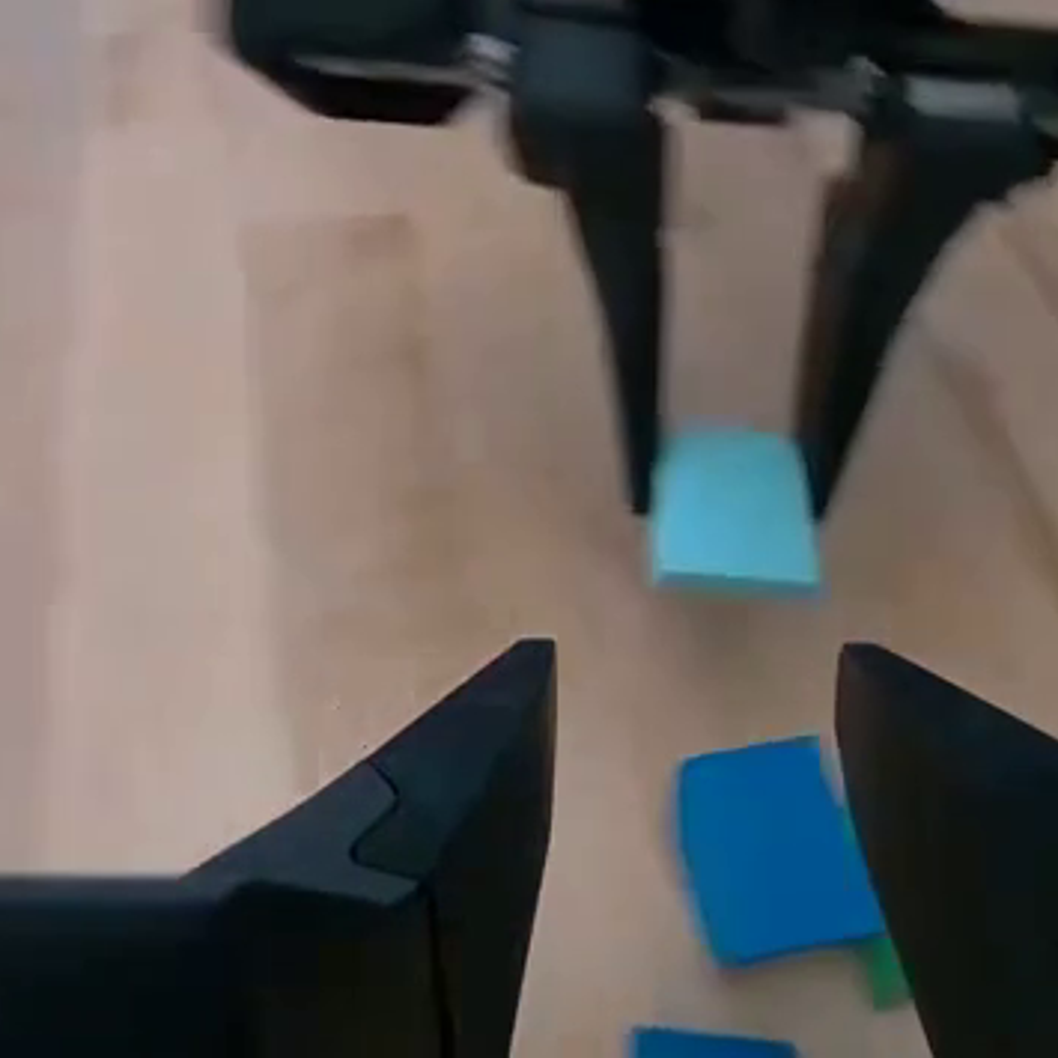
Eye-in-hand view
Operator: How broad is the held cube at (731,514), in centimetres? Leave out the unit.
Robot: 3.0
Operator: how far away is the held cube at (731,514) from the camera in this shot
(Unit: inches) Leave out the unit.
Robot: 7.1
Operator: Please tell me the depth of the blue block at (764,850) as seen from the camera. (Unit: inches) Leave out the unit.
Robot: 7.1
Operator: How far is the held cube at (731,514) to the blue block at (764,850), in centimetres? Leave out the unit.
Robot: 6.3
